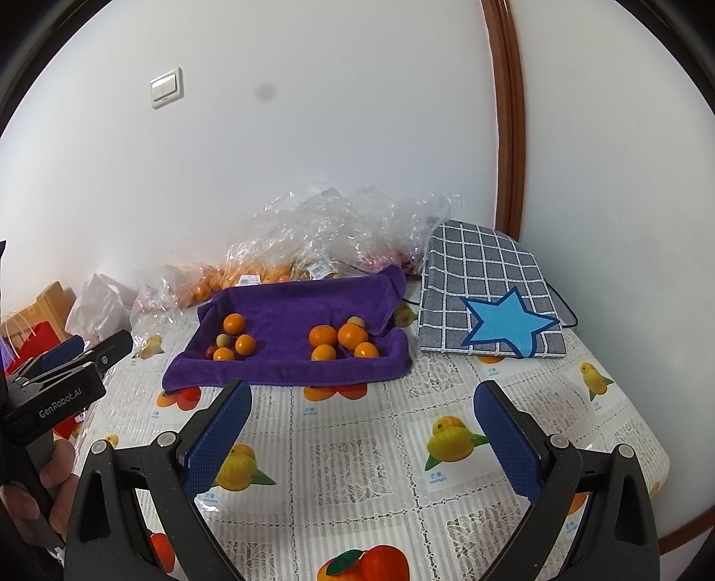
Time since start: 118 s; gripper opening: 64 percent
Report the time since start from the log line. The time since start is 118 s.
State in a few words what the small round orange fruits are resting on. On the purple cloth
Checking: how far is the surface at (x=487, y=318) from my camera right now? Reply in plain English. The range from the camera to the surface at (x=487, y=318) is 40.2 cm.
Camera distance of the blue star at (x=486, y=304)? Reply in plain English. The blue star at (x=486, y=304) has a depth from the camera of 42.7 cm.
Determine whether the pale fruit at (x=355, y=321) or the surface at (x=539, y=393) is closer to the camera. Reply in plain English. Of the surface at (x=539, y=393) and the pale fruit at (x=355, y=321), the one nearer the lens is the surface at (x=539, y=393).
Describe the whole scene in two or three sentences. A table with a fruit-patterned cover stands against a pale wall, holding a purple cloth with several small round fruits on it. Clear plastic bags lie behind the cloth, and a dark checked item with a blue star sits to the right. Black gripper fingers with blue pads reach in from the bottom, and part of a hand and another black device show at the left.
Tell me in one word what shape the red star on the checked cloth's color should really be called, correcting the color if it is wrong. Blue
